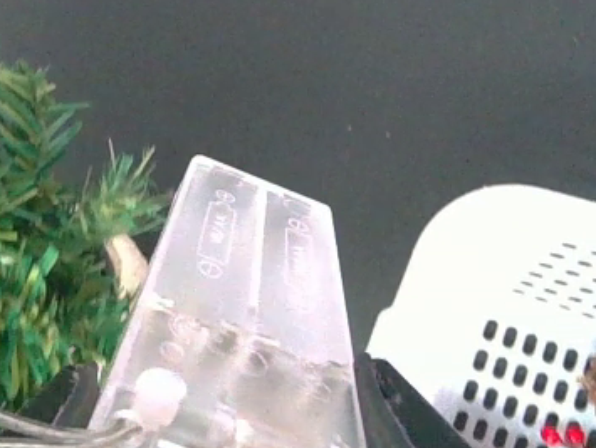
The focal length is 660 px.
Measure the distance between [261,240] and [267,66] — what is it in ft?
0.917

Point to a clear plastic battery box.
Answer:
(235, 358)

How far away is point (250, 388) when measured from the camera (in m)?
0.086

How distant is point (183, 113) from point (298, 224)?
0.272 metres

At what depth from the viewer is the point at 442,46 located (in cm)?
37.3

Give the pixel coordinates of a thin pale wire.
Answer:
[22, 445]

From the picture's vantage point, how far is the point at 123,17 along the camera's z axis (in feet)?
1.297

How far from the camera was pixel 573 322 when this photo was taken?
340 mm

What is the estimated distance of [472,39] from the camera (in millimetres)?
372

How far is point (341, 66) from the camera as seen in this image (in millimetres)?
378

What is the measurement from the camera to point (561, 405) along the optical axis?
1.115 feet

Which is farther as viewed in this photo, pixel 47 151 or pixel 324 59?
pixel 324 59

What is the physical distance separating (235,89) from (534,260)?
0.609ft

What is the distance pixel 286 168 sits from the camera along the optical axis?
0.374m

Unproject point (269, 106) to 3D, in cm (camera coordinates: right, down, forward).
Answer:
(-1.7, -6.8, 37.9)

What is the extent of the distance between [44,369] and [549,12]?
12.67 inches

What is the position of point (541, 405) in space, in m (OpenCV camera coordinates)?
(0.115, 0.086, 0.341)

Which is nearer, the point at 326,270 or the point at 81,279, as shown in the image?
the point at 326,270
